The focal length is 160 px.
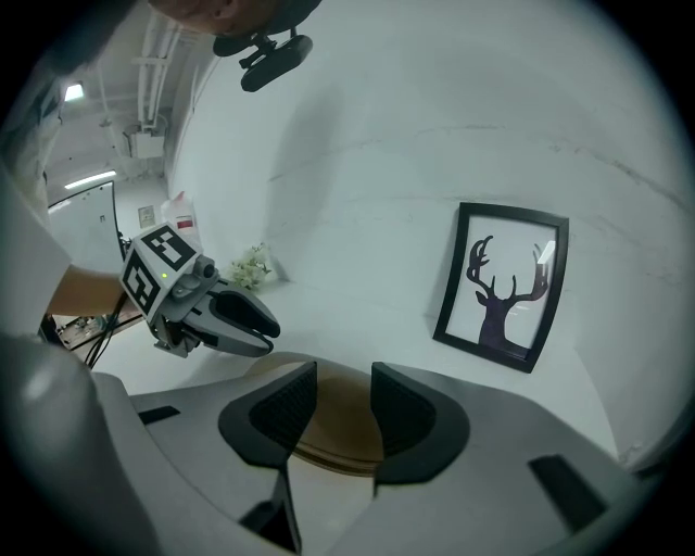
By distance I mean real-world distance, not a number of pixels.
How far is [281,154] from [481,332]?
1.797 ft

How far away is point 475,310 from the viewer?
0.614ft

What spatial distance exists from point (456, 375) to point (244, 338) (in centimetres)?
25.1

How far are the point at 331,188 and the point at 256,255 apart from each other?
0.983 feet

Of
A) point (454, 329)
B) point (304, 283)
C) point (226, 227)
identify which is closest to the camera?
point (454, 329)

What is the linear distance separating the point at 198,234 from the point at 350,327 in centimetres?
156.2

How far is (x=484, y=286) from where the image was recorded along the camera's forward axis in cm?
17.9

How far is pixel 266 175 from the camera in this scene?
1.308 feet

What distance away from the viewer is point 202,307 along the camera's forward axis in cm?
14.8

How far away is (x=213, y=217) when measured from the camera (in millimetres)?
759

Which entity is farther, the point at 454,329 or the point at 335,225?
the point at 335,225

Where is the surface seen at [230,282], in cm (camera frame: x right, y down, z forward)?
(-16.4, 0.2, 20.8)

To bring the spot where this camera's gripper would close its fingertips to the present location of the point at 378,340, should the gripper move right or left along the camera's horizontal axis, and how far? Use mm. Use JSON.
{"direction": "right", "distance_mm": 58}

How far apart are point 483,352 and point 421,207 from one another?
0.229 meters

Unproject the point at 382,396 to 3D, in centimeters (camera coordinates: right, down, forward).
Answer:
(2.2, 6.7, 8.3)

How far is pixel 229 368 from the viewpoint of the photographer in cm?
19.1

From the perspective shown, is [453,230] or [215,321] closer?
[215,321]

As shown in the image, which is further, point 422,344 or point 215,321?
point 422,344

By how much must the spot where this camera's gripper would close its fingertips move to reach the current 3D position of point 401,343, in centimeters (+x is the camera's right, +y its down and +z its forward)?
(9.0, 4.0, 12.3)

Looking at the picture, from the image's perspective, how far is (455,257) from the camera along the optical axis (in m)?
0.201

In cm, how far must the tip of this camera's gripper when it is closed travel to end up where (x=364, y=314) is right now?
20.7

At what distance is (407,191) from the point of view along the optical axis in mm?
233

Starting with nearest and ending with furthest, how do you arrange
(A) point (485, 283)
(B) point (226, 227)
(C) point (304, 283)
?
(A) point (485, 283), (C) point (304, 283), (B) point (226, 227)

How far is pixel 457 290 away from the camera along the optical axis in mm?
202

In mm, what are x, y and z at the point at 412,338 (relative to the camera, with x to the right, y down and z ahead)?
(103, 88, 237)

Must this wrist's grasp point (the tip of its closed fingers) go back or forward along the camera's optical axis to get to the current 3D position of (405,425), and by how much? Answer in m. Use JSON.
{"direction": "back", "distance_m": 0.048}

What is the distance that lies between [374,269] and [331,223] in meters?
0.132
